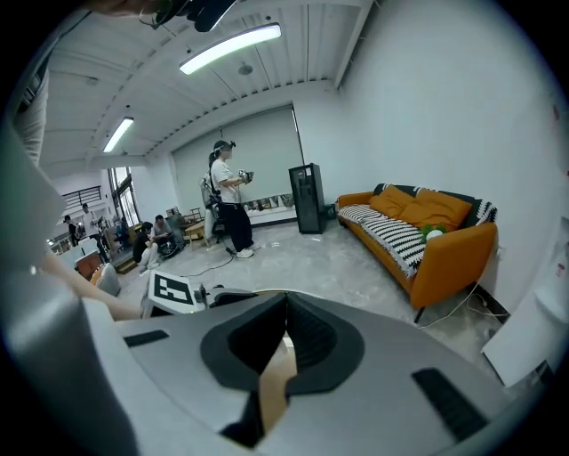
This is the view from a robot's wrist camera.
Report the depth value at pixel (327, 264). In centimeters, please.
136.3 cm
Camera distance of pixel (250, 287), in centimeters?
123.5 cm
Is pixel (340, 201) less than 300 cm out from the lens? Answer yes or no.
Yes
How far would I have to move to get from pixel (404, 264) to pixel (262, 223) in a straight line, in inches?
116.7 in
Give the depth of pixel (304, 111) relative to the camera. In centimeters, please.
235.9 cm
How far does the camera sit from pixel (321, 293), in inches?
39.8 in
